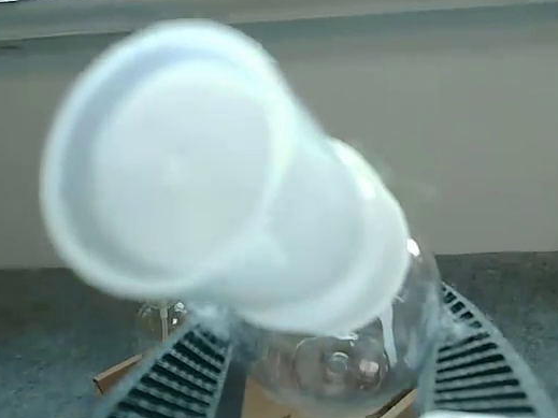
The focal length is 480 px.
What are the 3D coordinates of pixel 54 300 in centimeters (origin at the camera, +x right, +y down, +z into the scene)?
(-22.7, 9.3, 50.0)

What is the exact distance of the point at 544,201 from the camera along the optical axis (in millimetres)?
457

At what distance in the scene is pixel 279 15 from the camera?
39.7 cm

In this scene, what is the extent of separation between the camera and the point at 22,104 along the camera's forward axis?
0.485m

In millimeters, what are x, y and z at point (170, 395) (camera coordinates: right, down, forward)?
(-20, 35, 91)

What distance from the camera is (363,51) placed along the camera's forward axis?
42.1cm

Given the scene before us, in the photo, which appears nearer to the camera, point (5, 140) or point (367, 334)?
point (367, 334)

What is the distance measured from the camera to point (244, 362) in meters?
0.105

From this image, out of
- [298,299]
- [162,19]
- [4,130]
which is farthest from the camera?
[4,130]

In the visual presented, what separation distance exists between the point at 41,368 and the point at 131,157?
411 mm

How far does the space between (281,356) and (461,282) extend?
15.07 inches

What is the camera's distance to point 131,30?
16.39 inches

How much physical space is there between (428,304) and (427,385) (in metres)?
0.016

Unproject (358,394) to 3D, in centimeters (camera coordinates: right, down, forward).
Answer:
(1.6, 3.8, 9.7)

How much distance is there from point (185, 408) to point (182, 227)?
0.045m

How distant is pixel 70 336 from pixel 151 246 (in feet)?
1.411

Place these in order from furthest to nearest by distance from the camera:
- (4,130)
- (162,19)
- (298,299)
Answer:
1. (4,130)
2. (162,19)
3. (298,299)

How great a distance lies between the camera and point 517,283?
431mm

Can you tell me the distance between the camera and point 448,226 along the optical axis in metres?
0.480

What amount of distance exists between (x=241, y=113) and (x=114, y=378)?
31.0cm

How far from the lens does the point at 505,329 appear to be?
37.8 centimetres

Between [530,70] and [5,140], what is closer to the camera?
[530,70]
